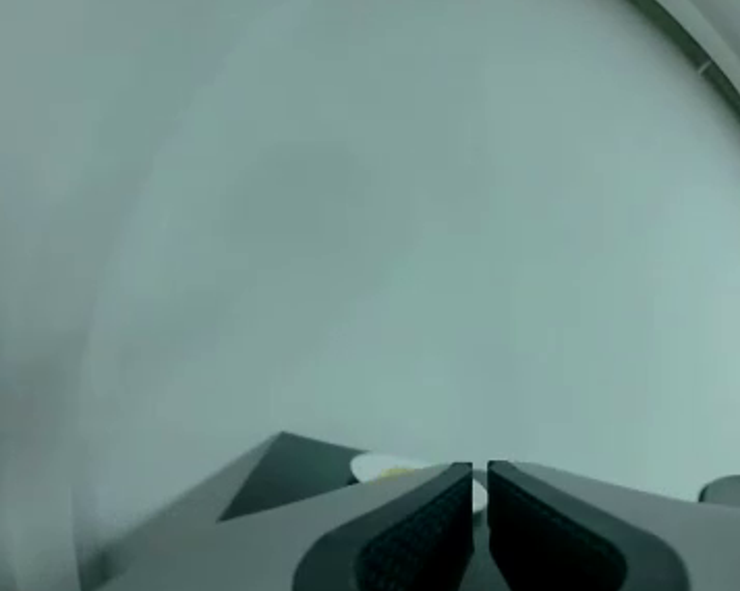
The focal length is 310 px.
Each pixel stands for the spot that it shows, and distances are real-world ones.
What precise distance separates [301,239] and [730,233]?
1.284 metres

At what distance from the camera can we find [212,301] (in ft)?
1.483

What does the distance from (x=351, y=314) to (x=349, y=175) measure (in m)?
0.214

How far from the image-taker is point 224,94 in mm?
483

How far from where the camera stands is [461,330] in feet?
1.546

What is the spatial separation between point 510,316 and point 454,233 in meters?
0.168

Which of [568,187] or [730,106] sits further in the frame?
[730,106]

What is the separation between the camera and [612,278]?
50.9 cm

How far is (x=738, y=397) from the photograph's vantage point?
0.504 meters

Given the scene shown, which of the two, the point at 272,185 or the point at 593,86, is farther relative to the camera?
the point at 593,86

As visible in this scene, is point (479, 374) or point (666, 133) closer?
point (479, 374)

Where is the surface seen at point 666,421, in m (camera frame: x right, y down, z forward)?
(0.665, 0.302, 0.474)

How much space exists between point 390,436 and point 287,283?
0.872 feet

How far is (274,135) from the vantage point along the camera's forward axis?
48.6 cm

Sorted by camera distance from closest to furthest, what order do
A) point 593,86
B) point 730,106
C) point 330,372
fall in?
point 330,372 → point 593,86 → point 730,106

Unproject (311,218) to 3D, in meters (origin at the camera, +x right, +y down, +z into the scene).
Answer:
(-0.087, -0.112, 0.476)

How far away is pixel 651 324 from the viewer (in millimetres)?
504

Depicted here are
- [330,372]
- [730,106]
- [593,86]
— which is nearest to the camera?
[330,372]

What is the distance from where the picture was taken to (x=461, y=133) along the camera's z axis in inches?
20.41

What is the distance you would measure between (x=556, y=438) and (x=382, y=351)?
35.1 cm

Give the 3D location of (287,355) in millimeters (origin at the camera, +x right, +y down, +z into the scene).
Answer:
(-118, 82, 451)

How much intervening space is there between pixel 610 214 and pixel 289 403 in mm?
710

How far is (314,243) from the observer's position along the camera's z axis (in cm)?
47.2
